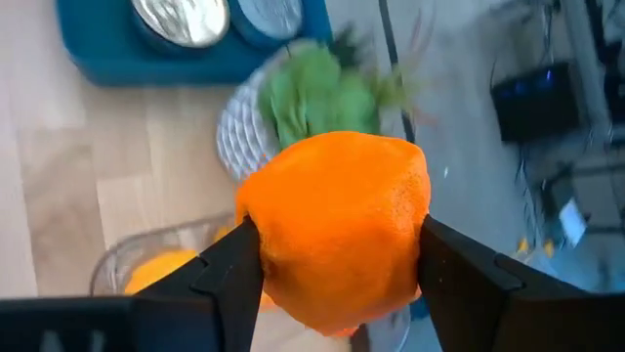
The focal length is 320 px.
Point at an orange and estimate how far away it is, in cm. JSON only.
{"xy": [335, 199], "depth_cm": 9.0}
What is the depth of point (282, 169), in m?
0.101
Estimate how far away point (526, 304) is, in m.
0.055
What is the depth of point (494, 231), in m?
2.448
